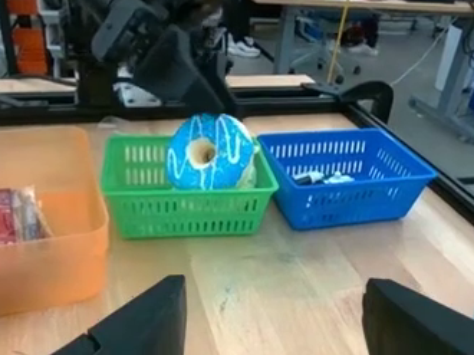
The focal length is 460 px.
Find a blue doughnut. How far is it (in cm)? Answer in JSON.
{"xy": [211, 147], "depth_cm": 42.3}
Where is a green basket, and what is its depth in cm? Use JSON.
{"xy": [157, 211], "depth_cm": 40.8}
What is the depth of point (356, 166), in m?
0.54
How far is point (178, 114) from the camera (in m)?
0.64
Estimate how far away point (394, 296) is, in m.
0.09
